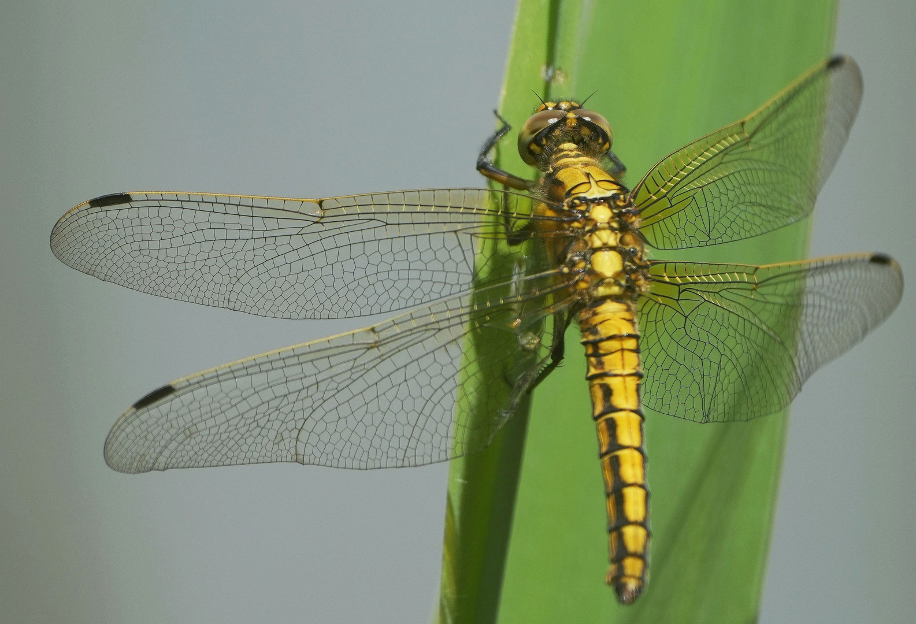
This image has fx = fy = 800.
Need to know how long the dragonfly at x=499, y=300 is before moving on. Answer: 7.3 cm
